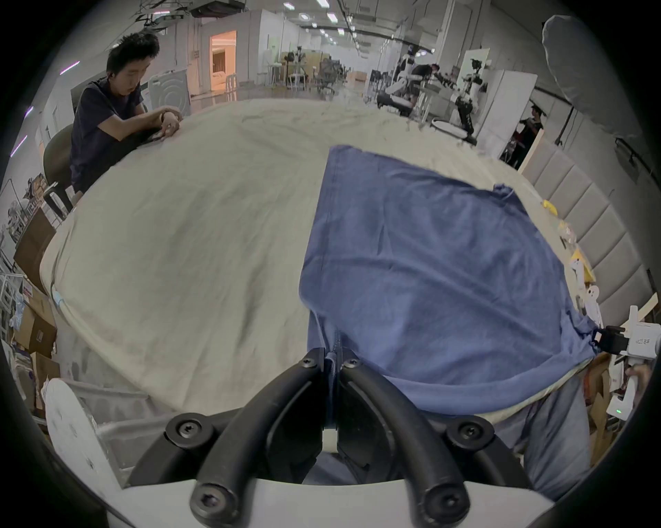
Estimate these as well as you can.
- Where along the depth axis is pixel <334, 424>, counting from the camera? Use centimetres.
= 8.5
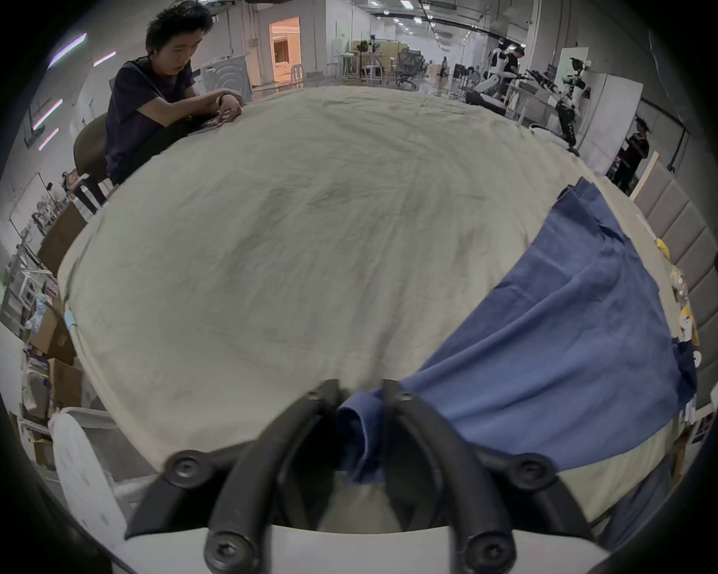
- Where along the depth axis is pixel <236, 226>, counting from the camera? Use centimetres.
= 17.5
